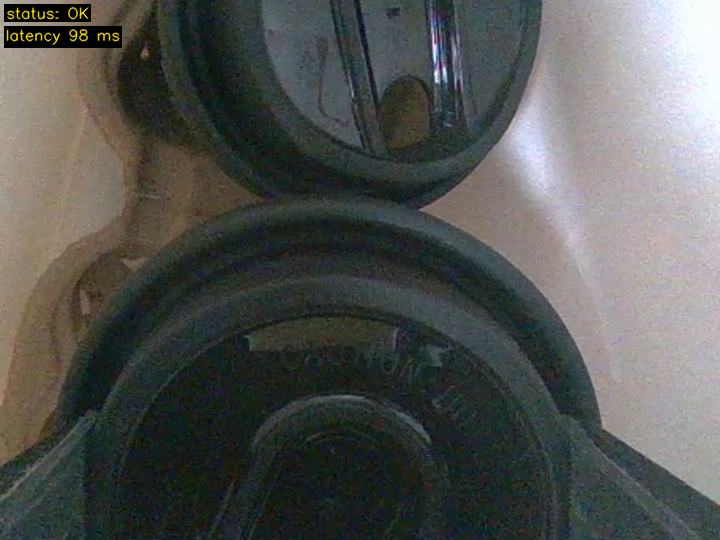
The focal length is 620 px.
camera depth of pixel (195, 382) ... 8.3 cm
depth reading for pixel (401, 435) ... 8.6 cm
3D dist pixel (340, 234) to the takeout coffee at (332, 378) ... 2.4 cm
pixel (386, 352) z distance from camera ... 8.5 cm
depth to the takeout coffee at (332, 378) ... 8.5 cm
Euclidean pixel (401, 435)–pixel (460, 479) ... 1.1 cm
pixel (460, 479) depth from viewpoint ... 8.8 cm
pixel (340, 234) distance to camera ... 9.7 cm
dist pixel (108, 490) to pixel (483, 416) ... 5.3 cm
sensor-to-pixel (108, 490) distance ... 8.4 cm
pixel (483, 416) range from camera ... 8.7 cm
